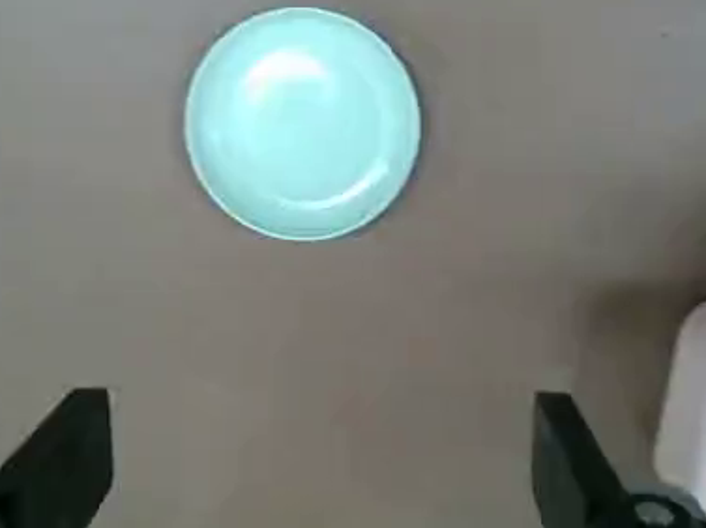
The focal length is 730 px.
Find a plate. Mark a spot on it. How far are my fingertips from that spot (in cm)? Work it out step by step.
Where the fingertips would meet: pixel (326, 403), depth ≈ 15.6 cm
Plate: pixel (300, 100), depth ≈ 63.9 cm
Forward = object depth − fingertip depth = 63.9 − 15.6 = 48.3 cm
Right of the fingertips ≈ -4.8 cm
Down from the fingertips ≈ -11.0 cm
Total distance = √(forward² + right² + down²) = √(48.3² + (-4.8)² + (-11.0)²) = 49.8 cm
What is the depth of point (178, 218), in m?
0.66
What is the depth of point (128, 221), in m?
0.67
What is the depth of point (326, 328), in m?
0.67
